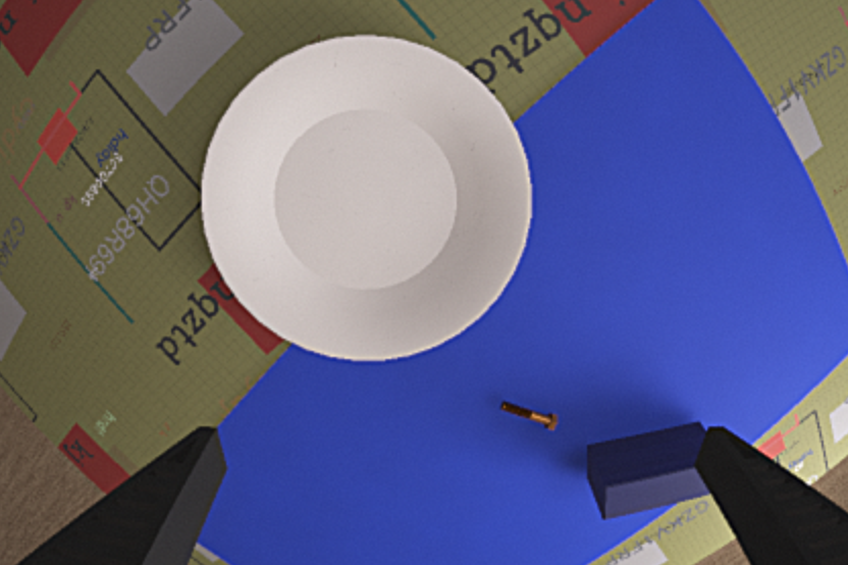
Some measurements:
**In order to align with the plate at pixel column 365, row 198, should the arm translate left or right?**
left

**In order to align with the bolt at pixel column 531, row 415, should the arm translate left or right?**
right

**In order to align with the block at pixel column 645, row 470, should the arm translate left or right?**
right

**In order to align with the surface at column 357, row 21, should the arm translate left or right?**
left

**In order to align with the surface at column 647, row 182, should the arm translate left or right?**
right

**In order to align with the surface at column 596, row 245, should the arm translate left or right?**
right

